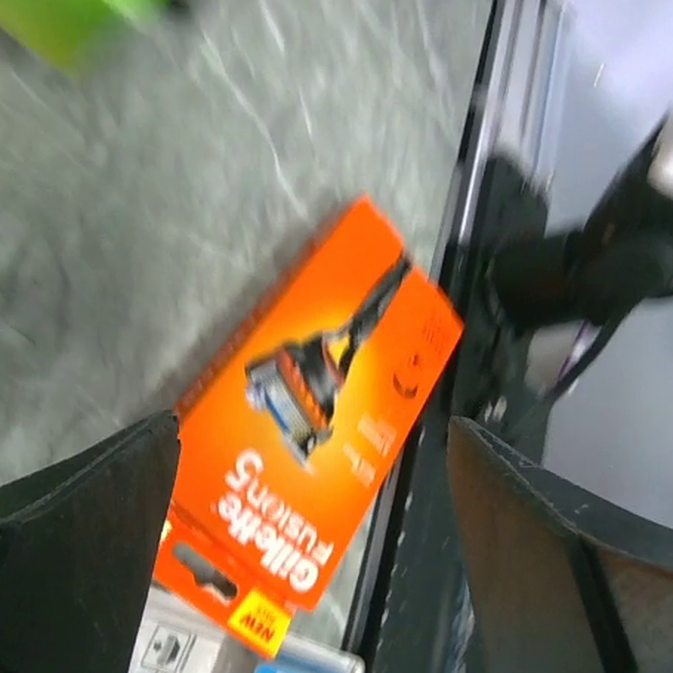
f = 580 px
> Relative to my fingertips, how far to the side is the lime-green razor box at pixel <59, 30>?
It's 8.9 centimeters left.
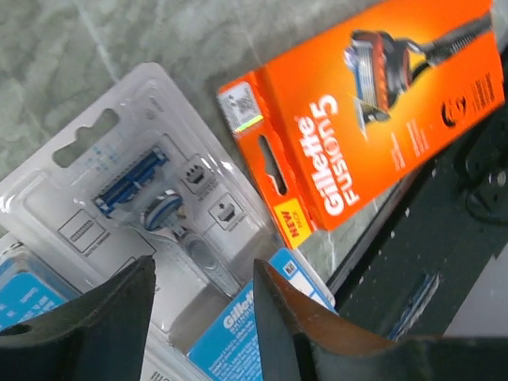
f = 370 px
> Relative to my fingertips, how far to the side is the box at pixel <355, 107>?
It's 8.2 centimeters right.
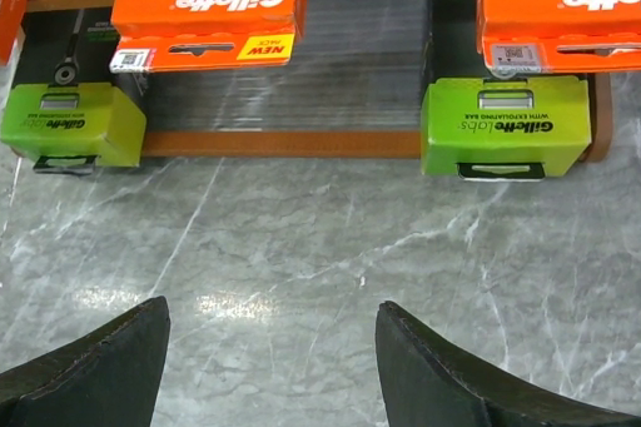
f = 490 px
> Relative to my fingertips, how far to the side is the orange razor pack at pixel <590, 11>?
It's 13.4 centimeters right.
